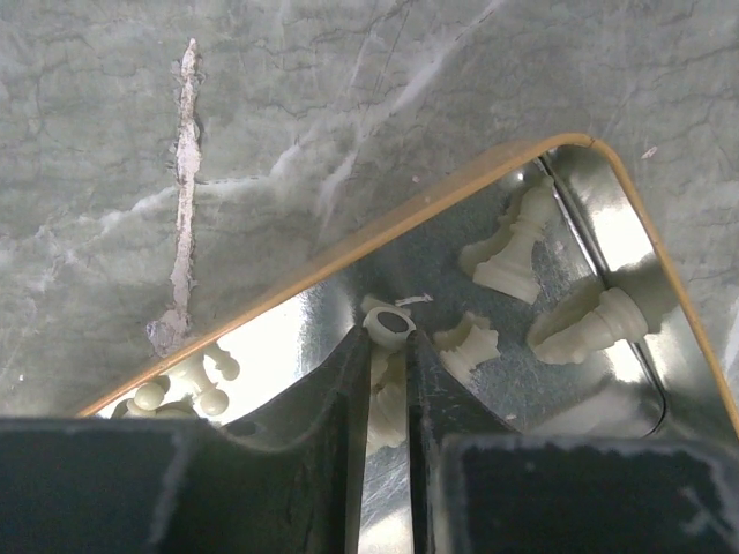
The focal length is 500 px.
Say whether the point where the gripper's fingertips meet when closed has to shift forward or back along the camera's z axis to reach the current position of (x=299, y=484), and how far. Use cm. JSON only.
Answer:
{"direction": "back", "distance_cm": 9.7}

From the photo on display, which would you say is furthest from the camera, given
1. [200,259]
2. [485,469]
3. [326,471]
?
[200,259]

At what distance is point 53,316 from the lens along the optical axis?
0.160 meters

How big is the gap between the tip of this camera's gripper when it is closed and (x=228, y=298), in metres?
0.052

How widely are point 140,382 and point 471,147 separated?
11.9 centimetres

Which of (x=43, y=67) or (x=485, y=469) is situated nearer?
(x=485, y=469)

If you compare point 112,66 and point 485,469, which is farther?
point 112,66

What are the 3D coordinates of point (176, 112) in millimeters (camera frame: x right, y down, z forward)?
(-54, -47, 146)

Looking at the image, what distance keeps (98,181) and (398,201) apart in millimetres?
87

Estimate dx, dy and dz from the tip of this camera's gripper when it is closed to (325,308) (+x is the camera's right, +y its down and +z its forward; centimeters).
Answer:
(-2.0, -0.9, 0.7)

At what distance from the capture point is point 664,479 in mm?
30

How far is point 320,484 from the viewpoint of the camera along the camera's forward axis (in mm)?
64

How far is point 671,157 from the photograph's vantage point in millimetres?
146

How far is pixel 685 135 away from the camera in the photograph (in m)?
0.145

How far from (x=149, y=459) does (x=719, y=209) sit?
6.89 inches

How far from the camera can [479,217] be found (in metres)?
0.149

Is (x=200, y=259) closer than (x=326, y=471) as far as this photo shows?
No

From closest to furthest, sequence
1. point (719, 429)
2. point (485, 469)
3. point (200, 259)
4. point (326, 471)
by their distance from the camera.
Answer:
point (485, 469)
point (326, 471)
point (719, 429)
point (200, 259)

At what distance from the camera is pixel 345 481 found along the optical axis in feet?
0.290

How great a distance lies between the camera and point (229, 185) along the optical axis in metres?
0.150

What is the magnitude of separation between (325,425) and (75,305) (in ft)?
0.382

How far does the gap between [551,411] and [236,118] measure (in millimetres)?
136

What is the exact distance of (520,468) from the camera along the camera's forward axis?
3.2cm

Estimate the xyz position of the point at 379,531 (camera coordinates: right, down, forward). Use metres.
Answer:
(0.004, 0.091, 0.176)

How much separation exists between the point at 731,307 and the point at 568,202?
0.070 metres

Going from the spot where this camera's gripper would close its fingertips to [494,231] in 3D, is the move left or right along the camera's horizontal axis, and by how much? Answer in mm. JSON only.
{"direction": "right", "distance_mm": 32}

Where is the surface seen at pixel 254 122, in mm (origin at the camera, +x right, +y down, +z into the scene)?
(-32, -44, 146)
